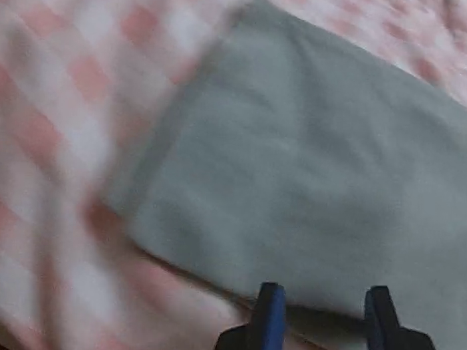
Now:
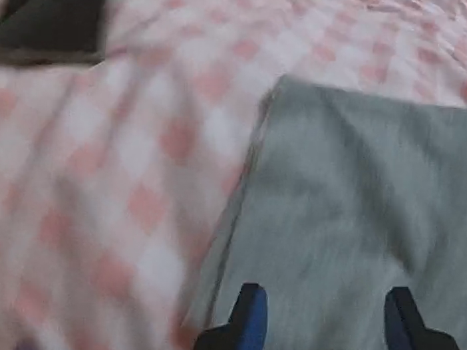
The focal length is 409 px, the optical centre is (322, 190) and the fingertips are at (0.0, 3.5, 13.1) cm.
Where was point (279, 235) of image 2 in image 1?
[221, 137]
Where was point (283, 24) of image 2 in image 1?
out of view
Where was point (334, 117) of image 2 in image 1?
[295, 44]
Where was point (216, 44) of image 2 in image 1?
out of view
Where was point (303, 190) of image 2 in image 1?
[251, 101]
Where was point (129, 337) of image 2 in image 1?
[39, 205]
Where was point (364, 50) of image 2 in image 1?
[336, 5]
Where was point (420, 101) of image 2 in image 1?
[379, 56]
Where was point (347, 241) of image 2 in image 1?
[286, 161]
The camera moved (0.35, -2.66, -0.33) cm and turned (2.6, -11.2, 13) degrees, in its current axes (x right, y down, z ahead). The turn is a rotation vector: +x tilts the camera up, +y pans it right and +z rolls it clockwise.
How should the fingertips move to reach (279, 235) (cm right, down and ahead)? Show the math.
In image 1: (221, 137)
Lens distortion: small
With the camera's turn undone = (221, 137) rotated by (-2.6, 11.2, -13) degrees = (296, 171)
Shift in y = 171 - 235 = -64 px
Pixels from centre = 171 - 190 = -19 px
Depth = (focal length · move down - pixels from centre · move ahead) / shift = (409 · (-2.66) - (-19) · (-0.33)) / (-64) = (-1087.94 - 6.27) / (-64) = -1094.21 / (-64) = 17.1 cm
Right of the camera = (x - centre x) · depth / focal length = (279 - 322) · 17.1 / 409 = -1.8 cm
Down from the camera = (y - centre y) · depth / focal length = (235 - 190) · 17.1 / 409 = 1.9 cm
Offset = (right, down, depth) - fingertips = (-1.8, 1.9, 17.1) - (0.0, 3.5, 13.1) = (-1.8, -1.6, 4.0) cm
Would closing now pinch that exact spot? no
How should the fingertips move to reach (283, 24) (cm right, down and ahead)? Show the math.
In image 1: out of view, so can't triangulate
Estimated depth ≈ 25.7 cm
Right of the camera ≈ -2.6 cm
Down from the camera ≈ -11.1 cm
Offset = (right, down, depth) - fingertips = (-2.6, -11.1, 25.7) - (0.0, 3.5, 13.1) = (-2.6, -14.6, 12.6) cm
Would closing now pinch that exact spot? no
